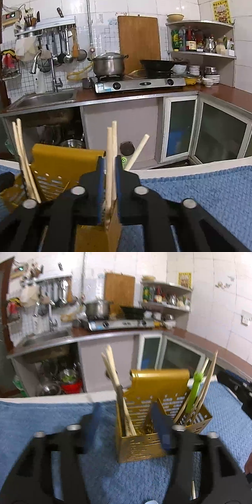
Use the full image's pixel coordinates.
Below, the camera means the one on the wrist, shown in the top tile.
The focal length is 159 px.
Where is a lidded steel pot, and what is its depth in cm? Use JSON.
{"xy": [109, 63], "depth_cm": 110.3}
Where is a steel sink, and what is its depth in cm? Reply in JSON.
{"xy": [46, 99], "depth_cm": 114.2}
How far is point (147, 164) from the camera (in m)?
1.316
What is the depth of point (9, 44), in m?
1.235
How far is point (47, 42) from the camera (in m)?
1.283
